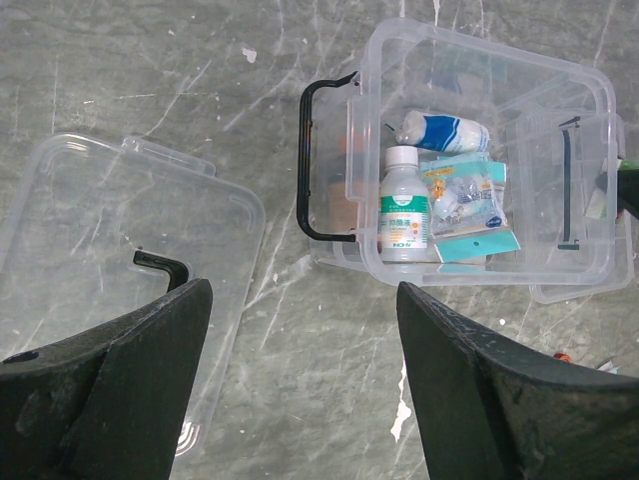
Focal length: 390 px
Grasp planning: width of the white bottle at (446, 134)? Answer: 3.3cm
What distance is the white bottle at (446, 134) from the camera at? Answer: 35.6cm
